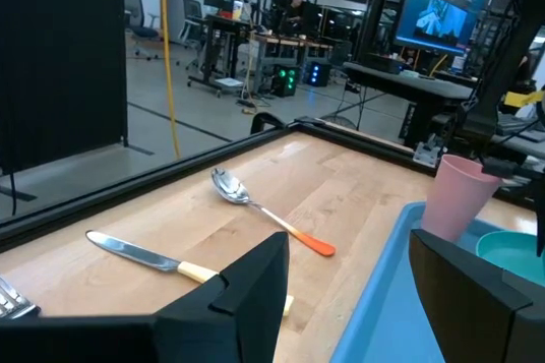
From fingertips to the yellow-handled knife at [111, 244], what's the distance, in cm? Around 28.3 centimeters, I'd say.
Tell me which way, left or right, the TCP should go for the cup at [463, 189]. Hmm, right.
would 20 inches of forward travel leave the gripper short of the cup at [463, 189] No.
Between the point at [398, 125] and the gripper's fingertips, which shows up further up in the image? The point at [398, 125] is further up in the image.
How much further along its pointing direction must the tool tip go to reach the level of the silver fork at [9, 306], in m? Looks like 0.089 meters.
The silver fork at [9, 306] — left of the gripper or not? Yes.
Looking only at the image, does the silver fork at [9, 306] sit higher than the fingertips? No.
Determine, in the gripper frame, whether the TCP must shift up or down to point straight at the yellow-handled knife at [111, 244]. To aim directly at the yellow-handled knife at [111, 244], the end effector must shift, in its own frame, down.
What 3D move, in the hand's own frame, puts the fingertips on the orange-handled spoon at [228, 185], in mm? Move 128 millimeters left, 97 millimeters down and 314 millimeters forward.
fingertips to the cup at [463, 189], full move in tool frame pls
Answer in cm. The hand-frame displacement from the fingertips to the cup at [463, 189] is 17.4 centimeters right, 9.3 centimeters down and 28.9 centimeters forward.
